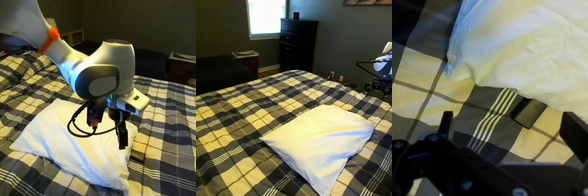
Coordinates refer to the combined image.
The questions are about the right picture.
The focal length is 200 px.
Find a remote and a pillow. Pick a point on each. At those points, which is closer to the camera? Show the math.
Remote: at (530, 113), depth ≈ 44.0 cm
Pillow: at (554, 54), depth ≈ 31.4 cm
Depths: 31.4 < 44.0
Closer: pillow
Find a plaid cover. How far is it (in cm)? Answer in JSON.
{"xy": [409, 86], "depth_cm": 41.7}
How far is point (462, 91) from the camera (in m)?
0.423
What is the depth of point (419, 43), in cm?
37.5
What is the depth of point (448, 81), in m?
0.416
